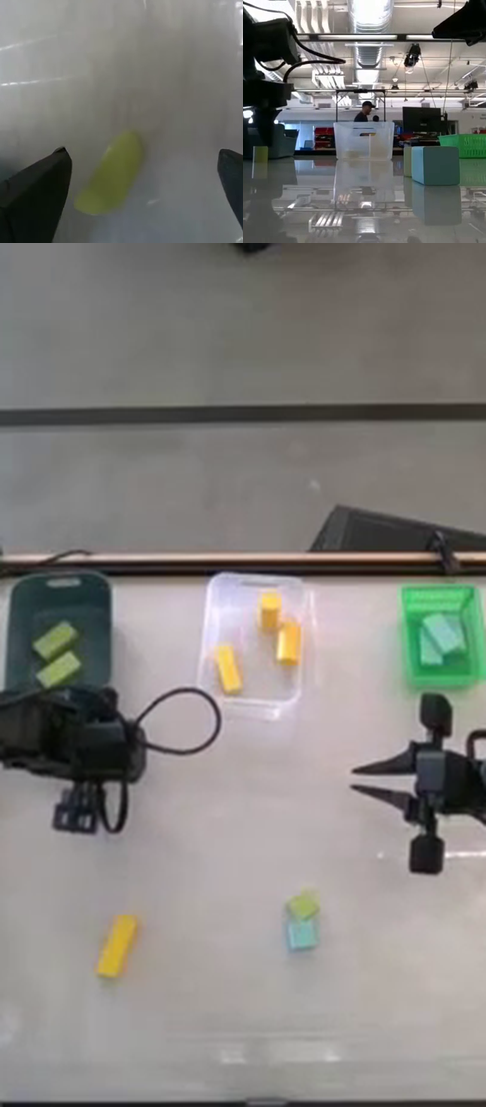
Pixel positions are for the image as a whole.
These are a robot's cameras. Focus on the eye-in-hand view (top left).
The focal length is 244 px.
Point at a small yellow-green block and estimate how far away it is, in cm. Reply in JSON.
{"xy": [110, 174], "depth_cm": 14.1}
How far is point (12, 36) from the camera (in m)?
0.145
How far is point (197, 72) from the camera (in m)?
0.121
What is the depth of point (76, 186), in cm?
15.4
